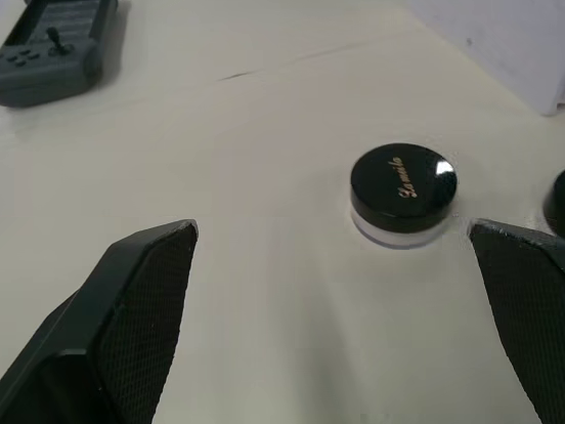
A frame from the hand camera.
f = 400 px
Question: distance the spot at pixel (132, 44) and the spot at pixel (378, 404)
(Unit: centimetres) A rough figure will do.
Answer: I get 41 centimetres.

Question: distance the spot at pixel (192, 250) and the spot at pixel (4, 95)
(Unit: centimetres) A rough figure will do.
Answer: I get 33 centimetres.

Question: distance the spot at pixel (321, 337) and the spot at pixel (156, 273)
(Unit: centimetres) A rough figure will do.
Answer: I get 12 centimetres.

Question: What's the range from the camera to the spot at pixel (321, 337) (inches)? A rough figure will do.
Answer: Depth: 7 inches.

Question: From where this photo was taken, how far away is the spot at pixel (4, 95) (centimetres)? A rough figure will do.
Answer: Roughly 33 centimetres from the viewpoint.

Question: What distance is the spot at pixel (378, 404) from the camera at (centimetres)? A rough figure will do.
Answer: Its depth is about 15 centimetres.

